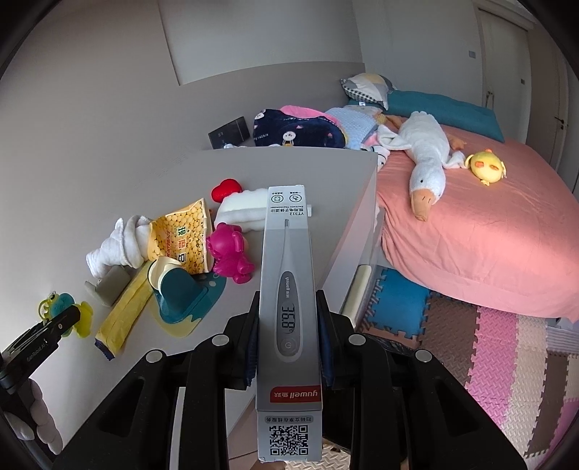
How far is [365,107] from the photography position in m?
1.36

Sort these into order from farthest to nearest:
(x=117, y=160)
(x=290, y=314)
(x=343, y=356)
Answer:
(x=117, y=160), (x=290, y=314), (x=343, y=356)

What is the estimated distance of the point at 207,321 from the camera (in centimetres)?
18.8

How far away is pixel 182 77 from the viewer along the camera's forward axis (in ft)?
1.45

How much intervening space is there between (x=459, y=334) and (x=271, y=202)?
1.04m

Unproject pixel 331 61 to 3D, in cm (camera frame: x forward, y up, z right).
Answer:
(119.5, 132.5, 30.6)

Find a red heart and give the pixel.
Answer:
[226,190]

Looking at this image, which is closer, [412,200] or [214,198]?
[214,198]

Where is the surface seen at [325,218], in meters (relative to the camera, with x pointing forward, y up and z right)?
(0.259, 0.029, 0.042)

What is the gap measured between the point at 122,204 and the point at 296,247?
0.51m

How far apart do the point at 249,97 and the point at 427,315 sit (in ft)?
3.82

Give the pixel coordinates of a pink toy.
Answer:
(230, 253)

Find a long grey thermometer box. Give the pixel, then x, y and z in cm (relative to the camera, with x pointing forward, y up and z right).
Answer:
(288, 289), at (11.0, -2.3, -0.1)

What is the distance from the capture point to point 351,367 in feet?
0.22

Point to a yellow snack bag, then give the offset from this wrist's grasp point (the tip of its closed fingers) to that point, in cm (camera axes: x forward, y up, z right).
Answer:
(181,239), offset (11.8, 4.1, -13.2)

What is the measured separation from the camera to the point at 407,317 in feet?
2.81

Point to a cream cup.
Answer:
[181, 293]

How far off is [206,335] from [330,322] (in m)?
0.14

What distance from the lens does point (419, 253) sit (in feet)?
2.51

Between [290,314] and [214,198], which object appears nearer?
[290,314]

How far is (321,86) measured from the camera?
3.763ft

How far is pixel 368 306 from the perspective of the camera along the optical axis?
94.3cm

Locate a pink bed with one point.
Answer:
(489, 235)
